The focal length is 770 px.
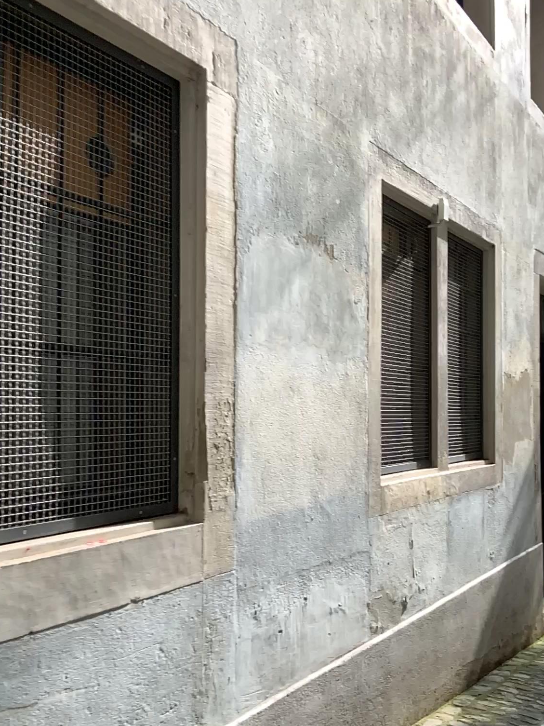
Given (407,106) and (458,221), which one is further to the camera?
(458,221)

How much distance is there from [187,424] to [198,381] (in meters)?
0.13

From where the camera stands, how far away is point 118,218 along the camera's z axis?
213 centimetres

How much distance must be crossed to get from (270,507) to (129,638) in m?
0.69

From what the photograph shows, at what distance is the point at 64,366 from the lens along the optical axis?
1884 millimetres

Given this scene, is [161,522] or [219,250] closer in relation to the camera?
[161,522]

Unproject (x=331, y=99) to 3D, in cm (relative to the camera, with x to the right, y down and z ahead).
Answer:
(22, -98, 289)

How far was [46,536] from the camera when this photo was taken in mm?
1836

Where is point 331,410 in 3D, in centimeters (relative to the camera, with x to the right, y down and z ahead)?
(22, 17, 285)

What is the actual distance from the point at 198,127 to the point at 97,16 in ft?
1.42

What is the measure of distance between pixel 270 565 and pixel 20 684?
98 centimetres

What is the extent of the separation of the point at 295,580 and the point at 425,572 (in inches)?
47.8

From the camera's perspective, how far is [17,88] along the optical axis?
1.94 meters

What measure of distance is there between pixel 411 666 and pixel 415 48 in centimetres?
283

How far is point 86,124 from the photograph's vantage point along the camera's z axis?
84.2 inches

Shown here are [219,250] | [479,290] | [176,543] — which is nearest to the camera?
[176,543]

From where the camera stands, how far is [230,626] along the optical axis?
2.28 meters

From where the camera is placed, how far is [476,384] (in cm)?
450

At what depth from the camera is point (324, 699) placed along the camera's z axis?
8.88 feet

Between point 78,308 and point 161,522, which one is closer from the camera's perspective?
point 78,308

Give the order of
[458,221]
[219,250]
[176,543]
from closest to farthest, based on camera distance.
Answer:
[176,543] < [219,250] < [458,221]

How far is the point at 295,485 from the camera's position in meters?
2.61

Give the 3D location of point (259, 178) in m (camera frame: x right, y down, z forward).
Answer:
(-0.04, -0.58, 2.46)
